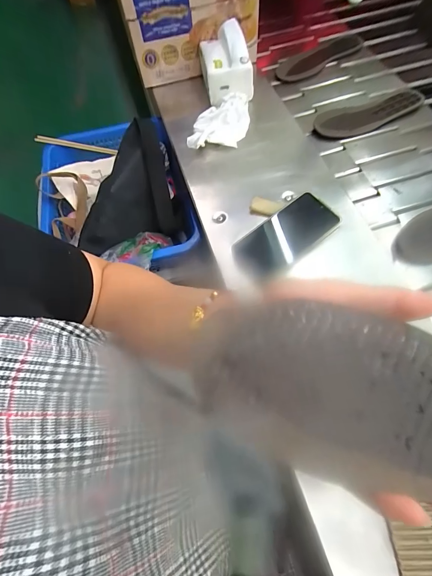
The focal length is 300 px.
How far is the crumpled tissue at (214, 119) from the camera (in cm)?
58.1
